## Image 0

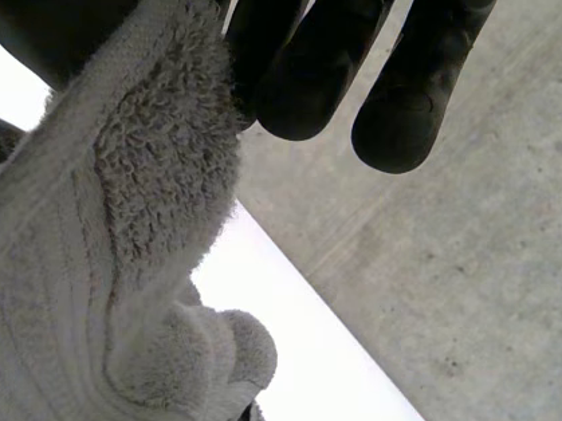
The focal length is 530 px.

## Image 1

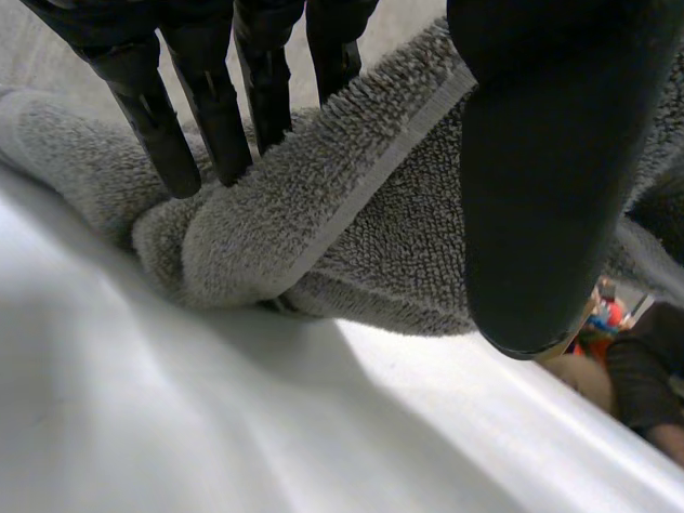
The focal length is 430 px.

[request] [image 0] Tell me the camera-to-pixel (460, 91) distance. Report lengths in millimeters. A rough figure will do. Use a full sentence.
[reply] Along the camera's viewing axis, pixel (460, 91) is 696 millimetres out.
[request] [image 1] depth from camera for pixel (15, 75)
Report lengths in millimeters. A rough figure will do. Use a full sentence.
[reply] Pixel (15, 75) lies at roughly 512 millimetres from the camera.
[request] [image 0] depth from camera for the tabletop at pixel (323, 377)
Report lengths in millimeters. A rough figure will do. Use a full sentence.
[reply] The range from the camera to the tabletop at pixel (323, 377) is 639 millimetres.
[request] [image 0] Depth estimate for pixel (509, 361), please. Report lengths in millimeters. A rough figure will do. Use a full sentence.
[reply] The range from the camera to pixel (509, 361) is 669 millimetres.
